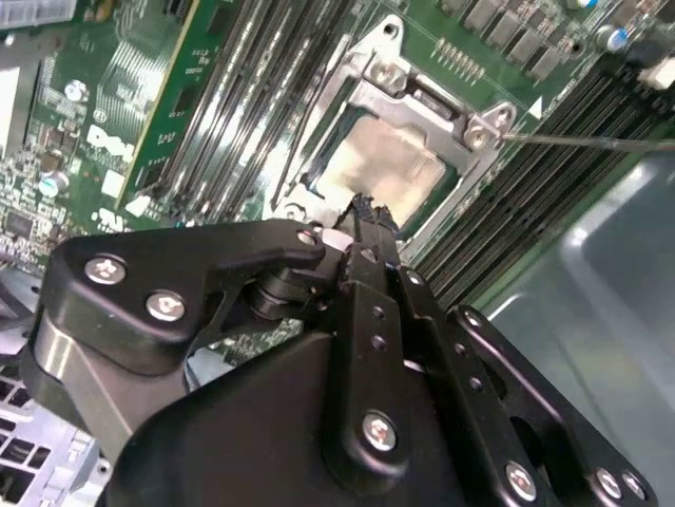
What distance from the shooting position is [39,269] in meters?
0.213

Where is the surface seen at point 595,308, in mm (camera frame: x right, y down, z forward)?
(104, 23, 166)

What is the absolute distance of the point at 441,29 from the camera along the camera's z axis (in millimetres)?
150

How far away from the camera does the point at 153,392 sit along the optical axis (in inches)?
2.60

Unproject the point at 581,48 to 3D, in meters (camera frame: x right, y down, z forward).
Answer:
(0.091, -0.075, 0.152)

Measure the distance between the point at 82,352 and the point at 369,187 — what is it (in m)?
0.130

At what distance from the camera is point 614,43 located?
14.6 cm

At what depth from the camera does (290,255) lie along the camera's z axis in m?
0.106

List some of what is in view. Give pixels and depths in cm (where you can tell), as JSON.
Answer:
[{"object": "thin wire locking lever", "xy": [591, 141]}, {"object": "cpu cover", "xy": [392, 77], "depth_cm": 15.5}]

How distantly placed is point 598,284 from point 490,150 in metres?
0.071

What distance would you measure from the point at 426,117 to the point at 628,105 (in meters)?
0.078

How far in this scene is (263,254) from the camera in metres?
0.098

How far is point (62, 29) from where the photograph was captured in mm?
129

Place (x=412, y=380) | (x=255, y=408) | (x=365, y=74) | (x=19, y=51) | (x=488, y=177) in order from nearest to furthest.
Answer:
(x=255, y=408)
(x=412, y=380)
(x=19, y=51)
(x=365, y=74)
(x=488, y=177)

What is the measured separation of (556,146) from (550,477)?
0.434 feet

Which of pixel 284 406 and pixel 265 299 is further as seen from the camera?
pixel 265 299

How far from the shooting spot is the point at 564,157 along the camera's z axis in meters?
0.173
